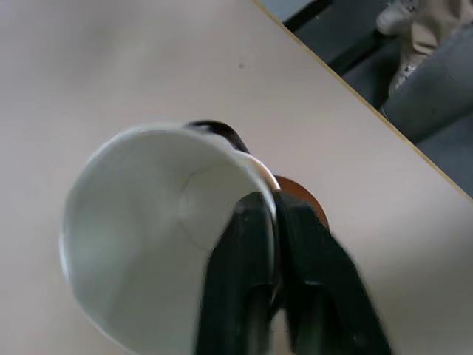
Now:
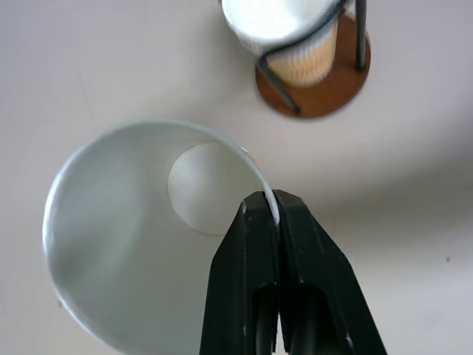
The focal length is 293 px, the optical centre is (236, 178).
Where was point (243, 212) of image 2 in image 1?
on the gripper
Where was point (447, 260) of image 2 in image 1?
out of view
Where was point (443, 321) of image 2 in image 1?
out of view
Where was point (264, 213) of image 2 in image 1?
on the gripper
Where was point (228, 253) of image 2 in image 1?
on the gripper
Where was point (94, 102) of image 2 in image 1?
[13, 297]
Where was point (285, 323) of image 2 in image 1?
on the gripper
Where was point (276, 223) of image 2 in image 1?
on the gripper
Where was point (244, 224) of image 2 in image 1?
on the gripper
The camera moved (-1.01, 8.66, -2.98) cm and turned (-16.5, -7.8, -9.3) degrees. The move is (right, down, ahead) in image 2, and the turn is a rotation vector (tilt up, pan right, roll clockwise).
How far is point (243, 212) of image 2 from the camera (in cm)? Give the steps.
Same point in image 1: it moves with the camera, so can't triangulate
Depth ≈ 7.5 cm
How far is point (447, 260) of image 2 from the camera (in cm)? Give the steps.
Same point in image 1: out of view, so can't triangulate
Depth ≈ 22.3 cm
